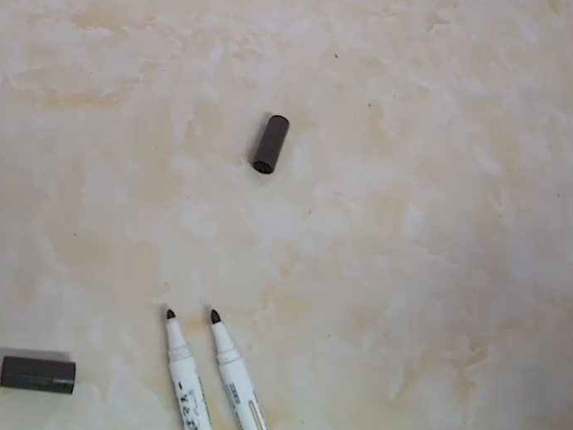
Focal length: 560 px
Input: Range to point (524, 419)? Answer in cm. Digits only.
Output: 39.3
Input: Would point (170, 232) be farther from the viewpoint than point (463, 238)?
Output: no
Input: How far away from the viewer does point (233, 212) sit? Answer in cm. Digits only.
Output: 33.2
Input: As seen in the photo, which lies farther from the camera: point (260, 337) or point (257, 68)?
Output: point (257, 68)
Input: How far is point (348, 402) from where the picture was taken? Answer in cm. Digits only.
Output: 33.6
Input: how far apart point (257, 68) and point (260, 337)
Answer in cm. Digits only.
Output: 16.1
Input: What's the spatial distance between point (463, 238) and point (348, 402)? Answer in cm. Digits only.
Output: 13.8
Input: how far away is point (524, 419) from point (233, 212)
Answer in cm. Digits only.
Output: 21.1
